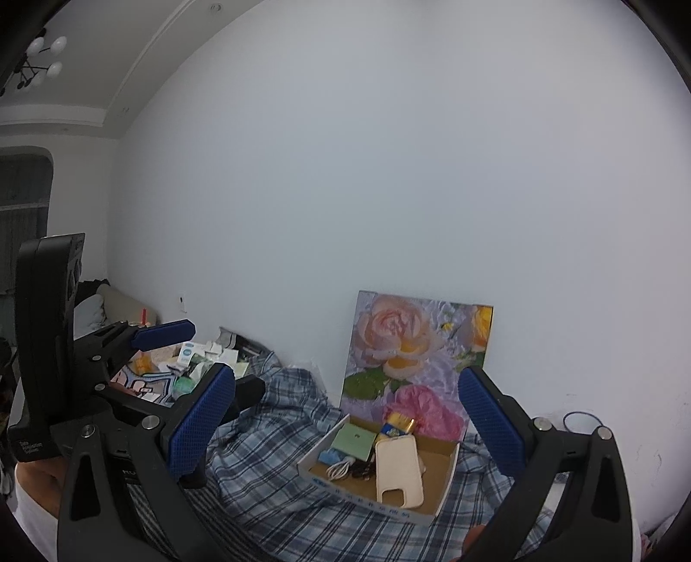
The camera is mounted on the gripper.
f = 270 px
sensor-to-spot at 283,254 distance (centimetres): 71.3
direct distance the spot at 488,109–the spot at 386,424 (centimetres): 69.4
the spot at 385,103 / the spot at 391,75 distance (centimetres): 9.2
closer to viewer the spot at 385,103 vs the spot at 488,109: spot at 488,109
